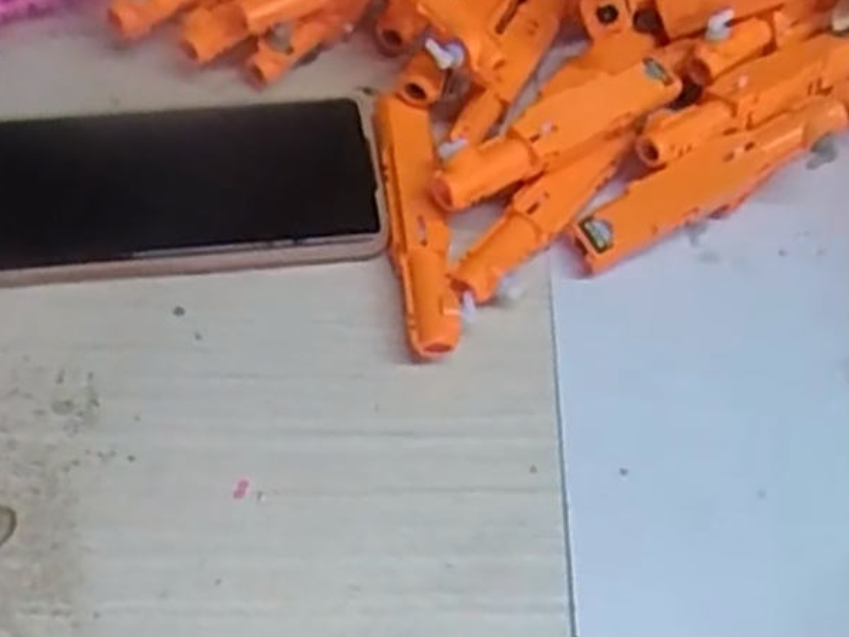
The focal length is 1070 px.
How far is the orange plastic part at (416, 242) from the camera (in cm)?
42.5
